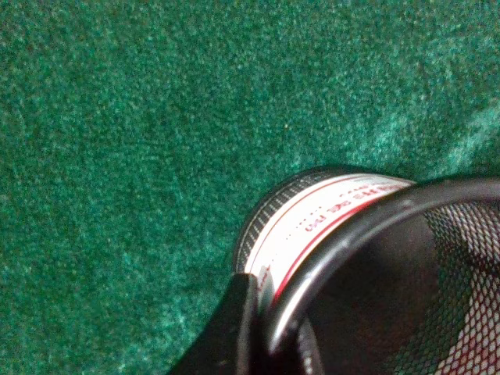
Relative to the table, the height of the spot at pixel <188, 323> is 0.000 metres.
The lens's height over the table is 0.188 metres.
